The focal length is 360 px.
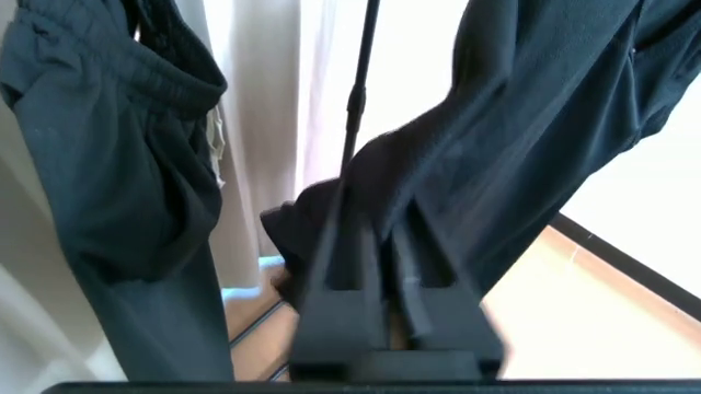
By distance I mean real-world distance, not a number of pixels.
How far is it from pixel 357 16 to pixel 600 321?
1.362 metres

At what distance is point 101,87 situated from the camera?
210 mm

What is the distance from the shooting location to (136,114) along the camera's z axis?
24.7 centimetres

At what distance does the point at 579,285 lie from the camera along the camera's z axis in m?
1.410

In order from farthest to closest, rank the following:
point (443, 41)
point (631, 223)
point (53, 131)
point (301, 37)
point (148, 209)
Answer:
point (631, 223) > point (443, 41) > point (301, 37) > point (148, 209) > point (53, 131)

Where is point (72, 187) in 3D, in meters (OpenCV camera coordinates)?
(-0.145, -0.005, 0.186)

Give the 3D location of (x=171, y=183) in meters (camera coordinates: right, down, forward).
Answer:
(-0.134, -0.011, 0.271)

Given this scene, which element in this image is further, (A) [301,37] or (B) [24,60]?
(A) [301,37]

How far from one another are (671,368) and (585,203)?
2.059 feet

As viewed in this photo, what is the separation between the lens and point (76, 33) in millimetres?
200

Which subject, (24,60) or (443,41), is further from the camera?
(443,41)

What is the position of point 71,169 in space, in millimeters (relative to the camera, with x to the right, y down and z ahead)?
(-145, -15, 185)

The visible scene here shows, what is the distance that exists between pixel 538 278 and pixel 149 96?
1.519 m

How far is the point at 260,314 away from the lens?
1.216m

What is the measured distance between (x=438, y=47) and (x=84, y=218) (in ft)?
3.643

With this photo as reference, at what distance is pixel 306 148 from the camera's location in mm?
1009

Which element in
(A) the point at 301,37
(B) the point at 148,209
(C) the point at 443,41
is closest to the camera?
(B) the point at 148,209

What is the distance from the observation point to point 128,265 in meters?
0.229

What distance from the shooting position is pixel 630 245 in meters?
1.392

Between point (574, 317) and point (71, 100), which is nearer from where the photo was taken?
point (71, 100)

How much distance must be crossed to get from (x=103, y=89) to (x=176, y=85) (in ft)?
0.219

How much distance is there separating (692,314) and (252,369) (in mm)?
1614

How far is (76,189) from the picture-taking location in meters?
0.188
